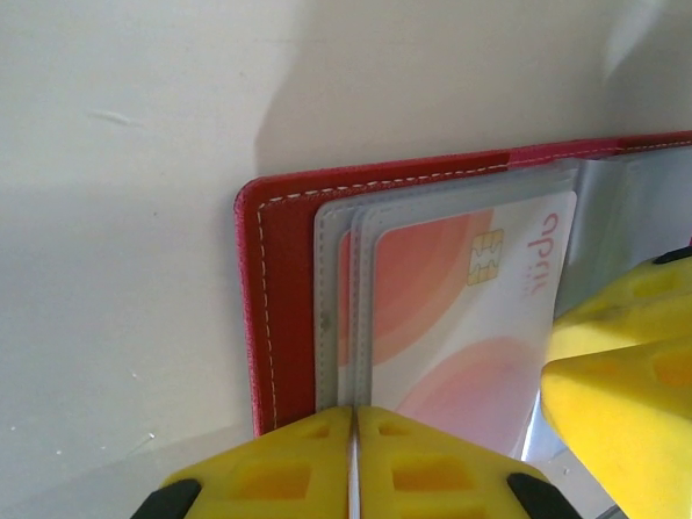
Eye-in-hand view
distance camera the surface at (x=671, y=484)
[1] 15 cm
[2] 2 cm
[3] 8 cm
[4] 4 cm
[3]
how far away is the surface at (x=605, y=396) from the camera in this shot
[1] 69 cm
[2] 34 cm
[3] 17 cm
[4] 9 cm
[4]
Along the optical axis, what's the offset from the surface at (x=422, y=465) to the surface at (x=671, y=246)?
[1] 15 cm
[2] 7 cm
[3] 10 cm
[2]
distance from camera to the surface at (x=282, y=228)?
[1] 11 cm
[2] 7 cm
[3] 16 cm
[2]
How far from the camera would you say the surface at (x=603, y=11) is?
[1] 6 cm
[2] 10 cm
[2]
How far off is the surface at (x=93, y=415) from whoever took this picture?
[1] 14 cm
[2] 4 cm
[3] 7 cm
[3]
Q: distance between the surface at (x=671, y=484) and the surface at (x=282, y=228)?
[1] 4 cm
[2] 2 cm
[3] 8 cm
[3]
